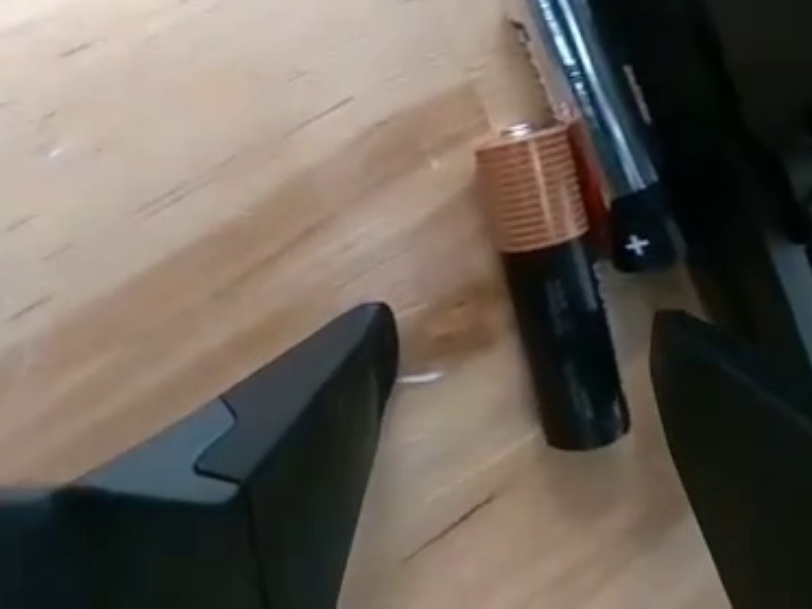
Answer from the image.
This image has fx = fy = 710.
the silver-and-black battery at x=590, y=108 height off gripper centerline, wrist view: 3.5 cm up
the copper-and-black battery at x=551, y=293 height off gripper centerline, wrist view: 1.0 cm up
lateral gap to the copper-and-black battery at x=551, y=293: 0.3 cm right
